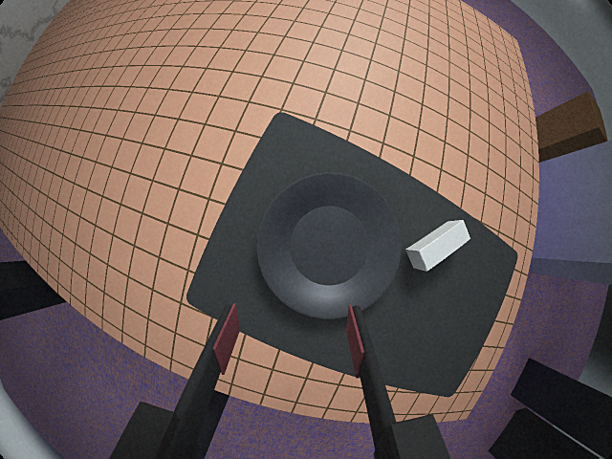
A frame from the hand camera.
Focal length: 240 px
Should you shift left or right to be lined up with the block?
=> right
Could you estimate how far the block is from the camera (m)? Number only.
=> 0.263
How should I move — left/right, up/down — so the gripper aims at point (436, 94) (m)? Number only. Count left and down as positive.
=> [-0.229, -0.223]
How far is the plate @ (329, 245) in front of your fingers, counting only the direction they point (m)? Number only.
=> 0.158
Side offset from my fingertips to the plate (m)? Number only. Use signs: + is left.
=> -0.037
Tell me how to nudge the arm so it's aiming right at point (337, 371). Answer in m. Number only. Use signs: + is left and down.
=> [-0.052, 0.185]
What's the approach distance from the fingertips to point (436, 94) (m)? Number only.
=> 0.250
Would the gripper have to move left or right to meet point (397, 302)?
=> right
